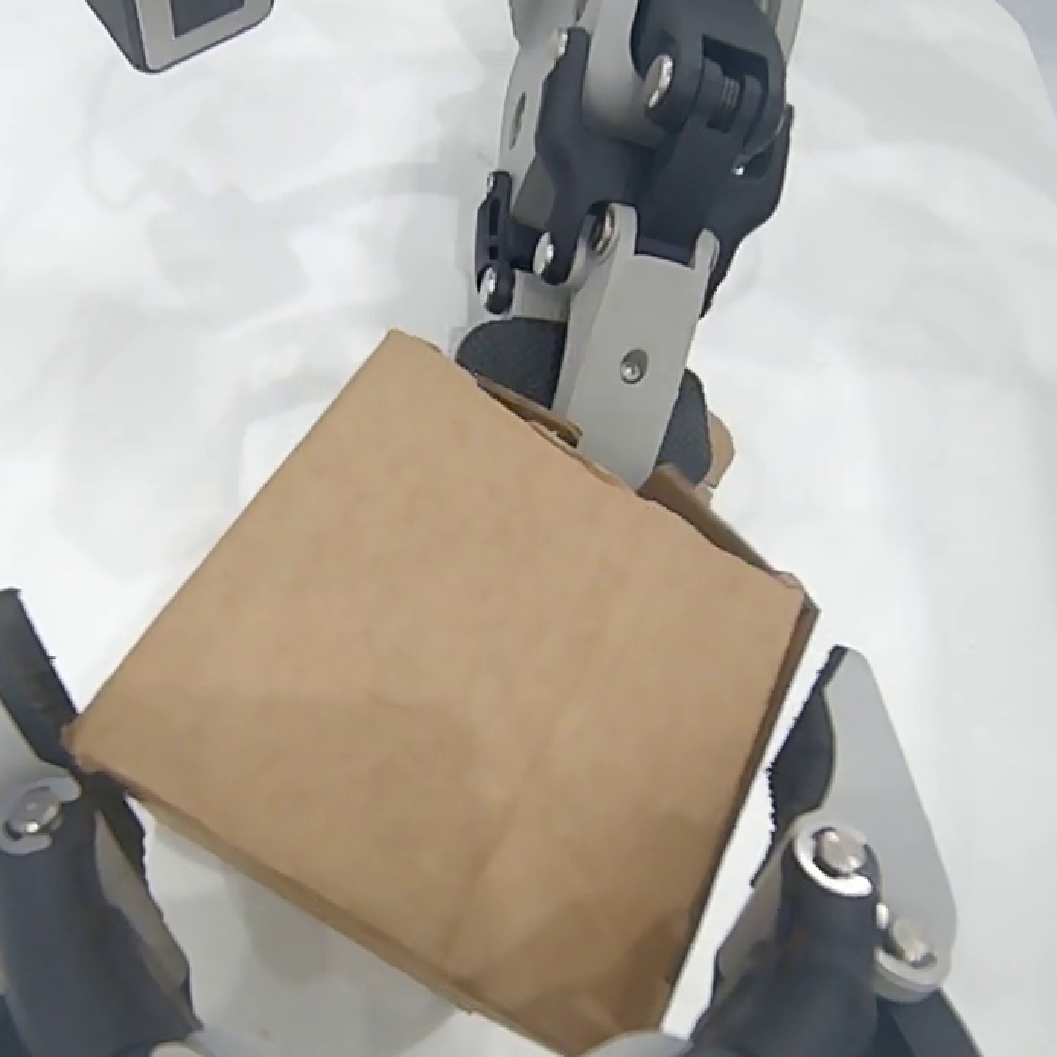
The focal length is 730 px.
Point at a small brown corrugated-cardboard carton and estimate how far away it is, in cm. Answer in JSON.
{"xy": [463, 692], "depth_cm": 9.9}
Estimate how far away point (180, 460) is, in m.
0.187
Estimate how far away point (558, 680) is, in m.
0.102
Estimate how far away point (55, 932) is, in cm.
7.0
